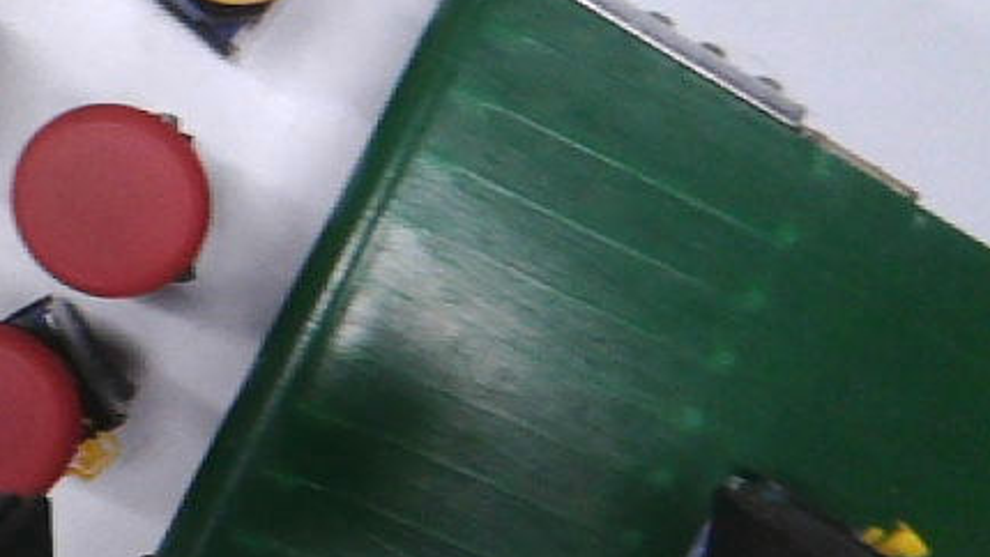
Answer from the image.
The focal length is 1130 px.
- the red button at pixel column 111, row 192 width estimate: 0.038m
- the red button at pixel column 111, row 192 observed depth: 0.222m
